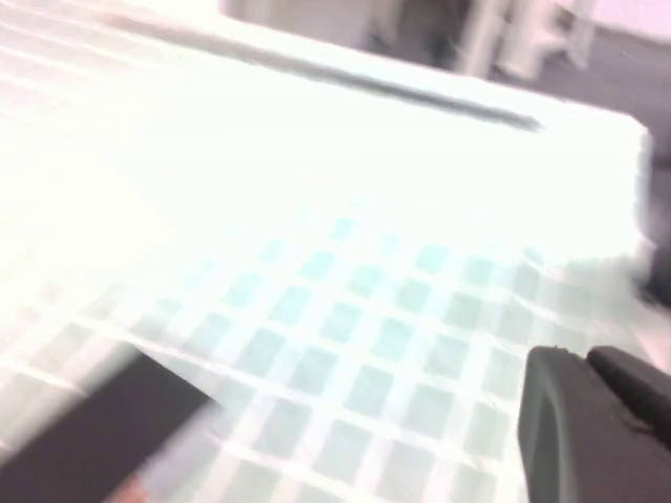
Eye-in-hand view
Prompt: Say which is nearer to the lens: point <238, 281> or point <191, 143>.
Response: Point <238, 281>.

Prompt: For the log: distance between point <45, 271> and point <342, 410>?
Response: 211 millimeters.

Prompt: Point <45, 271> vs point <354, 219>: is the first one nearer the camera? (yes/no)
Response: Yes.

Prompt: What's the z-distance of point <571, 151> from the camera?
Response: 567 millimeters.

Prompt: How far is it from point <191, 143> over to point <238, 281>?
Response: 156 millimeters.

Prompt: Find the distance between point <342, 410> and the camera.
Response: 367 millimeters.

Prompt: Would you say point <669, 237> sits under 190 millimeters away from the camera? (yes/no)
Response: No.

